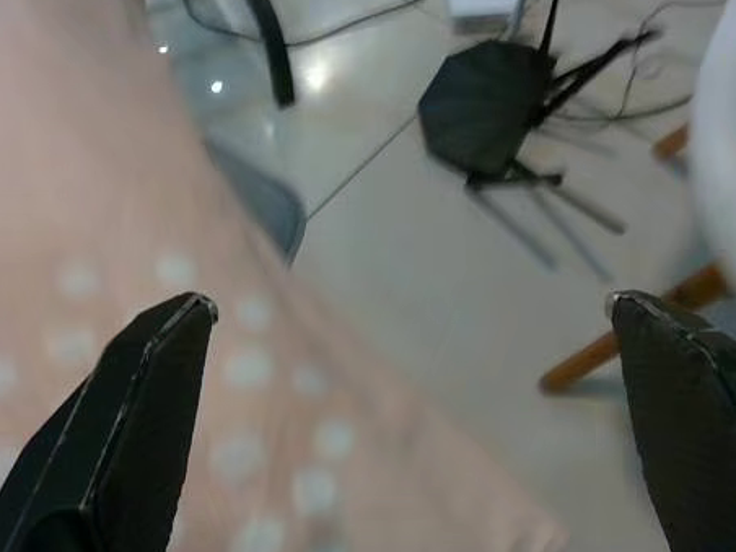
i need the depth for the spot at (x=295, y=92)
Somewhere near 38.6 inches.

Could you estimate how far the spot at (x=476, y=324) is from the camera?
The camera is 32.1 inches from the spot at (x=476, y=324).

how far is it the spot at (x=652, y=233) to the spot at (x=253, y=78)
Estimated: 24.0 inches.

Check whether the distance from the camera to the spot at (x=652, y=233) is below 24 inches. Reply YES or NO.
NO.

Looking at this photo, what's the depth of the spot at (x=735, y=121)?
About 15.7 inches.

Report the depth value at the spot at (x=253, y=78).
It's 39.3 inches away.

Give me the depth of the spot at (x=707, y=526).
About 3.2 inches from the camera.

How far back from the lens is the spot at (x=114, y=396)?
Roughly 3.1 inches from the viewpoint.

